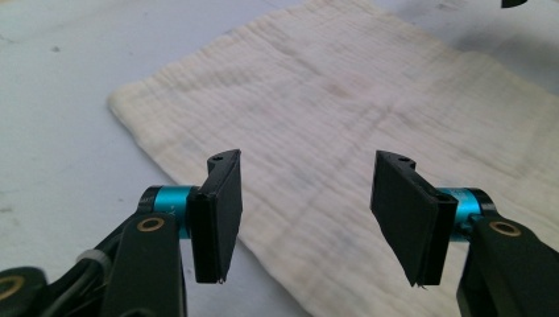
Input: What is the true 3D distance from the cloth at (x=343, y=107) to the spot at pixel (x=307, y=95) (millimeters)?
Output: about 30 mm
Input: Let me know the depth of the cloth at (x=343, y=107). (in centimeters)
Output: about 22.7 cm
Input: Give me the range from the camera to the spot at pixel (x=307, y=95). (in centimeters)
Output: about 23.1 cm
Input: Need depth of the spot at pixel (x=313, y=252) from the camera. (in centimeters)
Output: about 15.8 cm
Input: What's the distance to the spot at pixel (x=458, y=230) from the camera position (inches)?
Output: about 2.9 in
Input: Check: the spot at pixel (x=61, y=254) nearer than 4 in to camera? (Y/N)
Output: N
